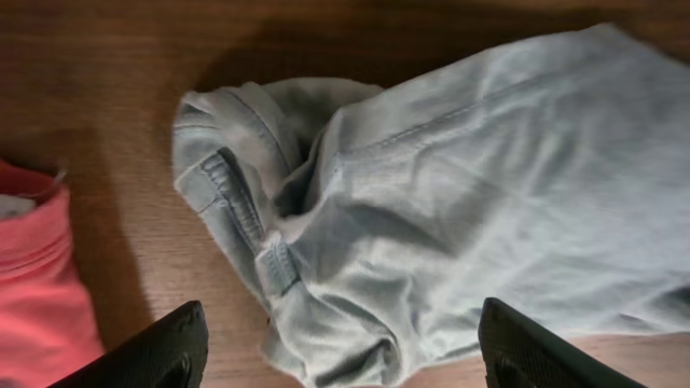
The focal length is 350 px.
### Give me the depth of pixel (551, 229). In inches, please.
Approximately 5.0 in.

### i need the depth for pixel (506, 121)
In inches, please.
Roughly 4.3 in.

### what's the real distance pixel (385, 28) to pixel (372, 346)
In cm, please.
It's about 13.2 cm.

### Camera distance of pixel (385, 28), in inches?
Estimated at 5.1 in.

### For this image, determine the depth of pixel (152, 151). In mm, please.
Its depth is about 140 mm.

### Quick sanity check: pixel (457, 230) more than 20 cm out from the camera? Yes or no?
no

